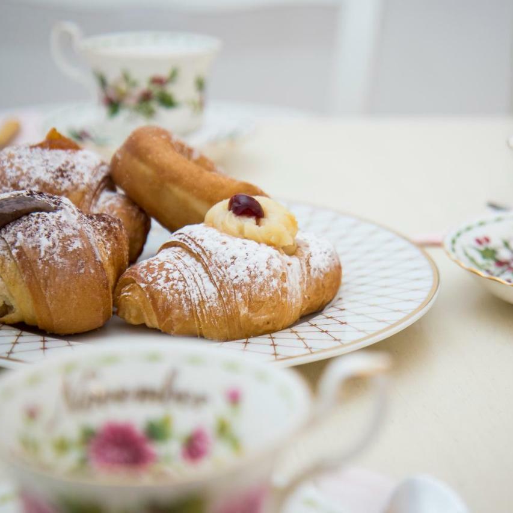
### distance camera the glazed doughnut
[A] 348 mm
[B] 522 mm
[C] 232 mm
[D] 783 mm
[B] 522 mm

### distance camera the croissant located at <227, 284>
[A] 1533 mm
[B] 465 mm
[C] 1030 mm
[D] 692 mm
[B] 465 mm

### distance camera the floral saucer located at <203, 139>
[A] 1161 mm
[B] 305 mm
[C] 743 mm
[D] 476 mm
[C] 743 mm

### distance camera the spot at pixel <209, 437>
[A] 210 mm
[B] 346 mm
[B] 346 mm

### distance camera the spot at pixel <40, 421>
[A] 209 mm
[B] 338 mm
[B] 338 mm

